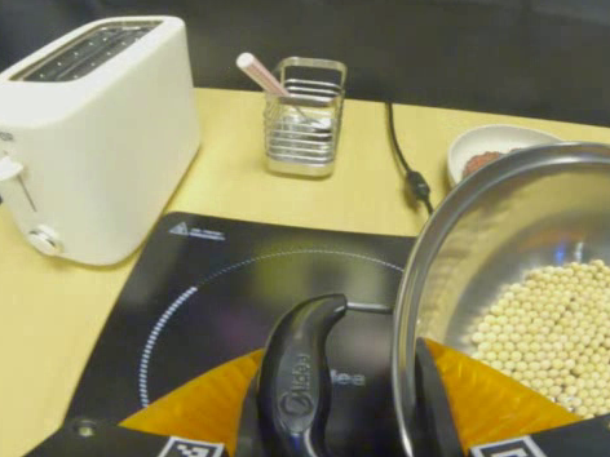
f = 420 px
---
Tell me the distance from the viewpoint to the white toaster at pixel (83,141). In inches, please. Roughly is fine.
Approximately 10 inches.
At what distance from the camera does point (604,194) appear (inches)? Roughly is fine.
8 inches from the camera.
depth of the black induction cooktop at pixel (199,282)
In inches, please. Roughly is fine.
The black induction cooktop at pixel (199,282) sits about 11 inches away.
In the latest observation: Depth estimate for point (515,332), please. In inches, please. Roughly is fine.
That's 8 inches.
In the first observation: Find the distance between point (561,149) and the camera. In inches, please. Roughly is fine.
Roughly 8 inches from the viewpoint.
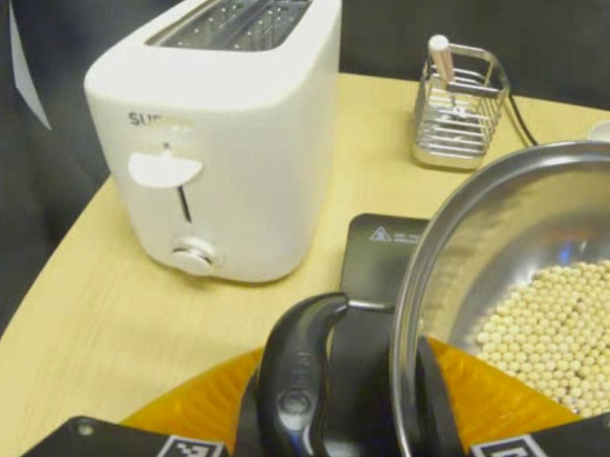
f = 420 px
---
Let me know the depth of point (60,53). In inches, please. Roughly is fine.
22 inches from the camera.
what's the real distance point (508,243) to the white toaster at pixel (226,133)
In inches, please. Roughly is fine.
Approximately 6 inches.
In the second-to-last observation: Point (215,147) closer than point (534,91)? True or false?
True.
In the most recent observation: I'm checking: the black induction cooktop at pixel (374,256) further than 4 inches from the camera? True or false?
True.
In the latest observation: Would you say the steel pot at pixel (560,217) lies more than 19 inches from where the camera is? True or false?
False.
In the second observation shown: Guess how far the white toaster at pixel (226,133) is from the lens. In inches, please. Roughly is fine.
Somewhere near 7 inches.
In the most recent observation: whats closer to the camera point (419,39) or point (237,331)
Point (237,331) is nearer.
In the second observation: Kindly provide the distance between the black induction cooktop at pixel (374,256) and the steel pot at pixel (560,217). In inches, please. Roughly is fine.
Roughly 5 inches.
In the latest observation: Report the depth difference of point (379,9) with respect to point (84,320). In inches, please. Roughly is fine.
Roughly 8 inches.
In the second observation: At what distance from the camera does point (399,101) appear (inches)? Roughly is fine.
The camera is 19 inches from point (399,101).
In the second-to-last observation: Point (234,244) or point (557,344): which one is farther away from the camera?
I think point (234,244).
